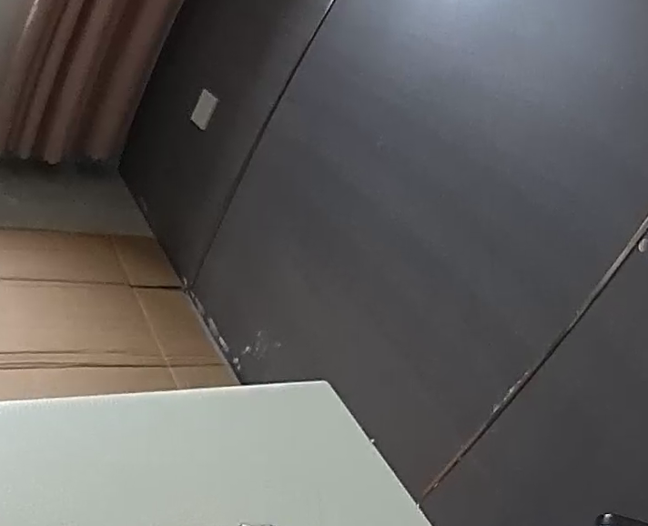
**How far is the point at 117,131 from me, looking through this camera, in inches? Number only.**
62.0

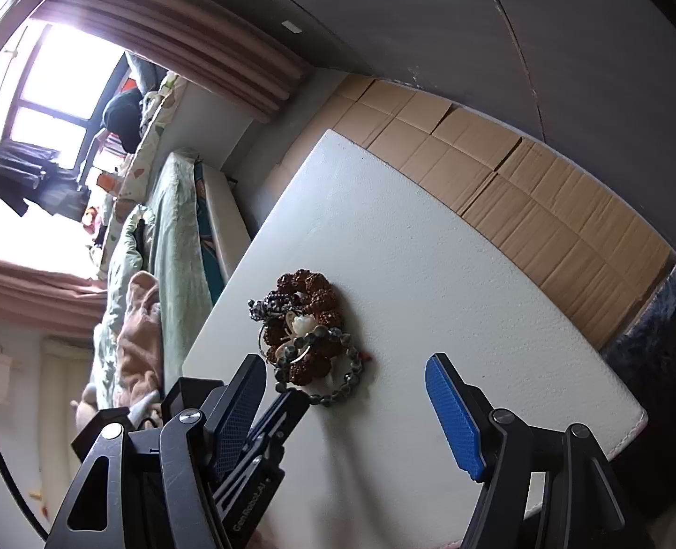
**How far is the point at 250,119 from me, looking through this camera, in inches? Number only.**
58.7

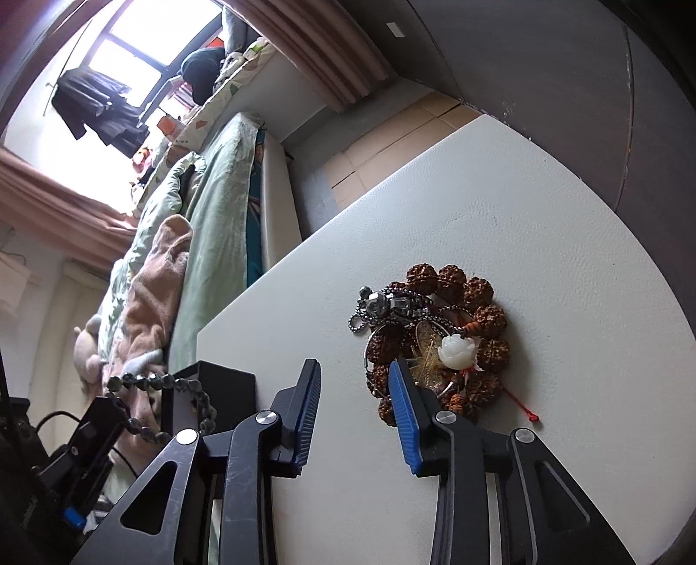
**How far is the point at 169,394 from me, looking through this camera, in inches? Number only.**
9.0

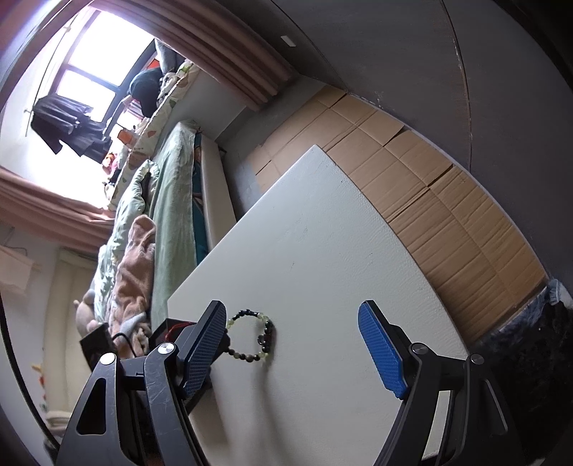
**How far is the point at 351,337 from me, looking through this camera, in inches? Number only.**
6.9

